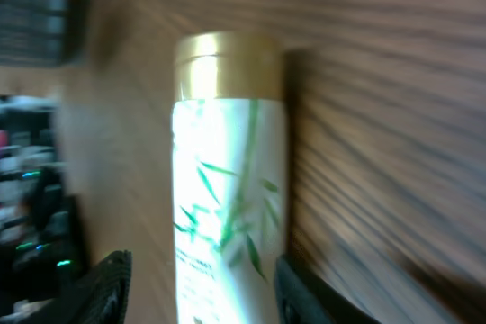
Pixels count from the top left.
jaws-to-gold cap translation = Right by 1 centimeter, up by 6 centimeters, forward by 4 centimeters
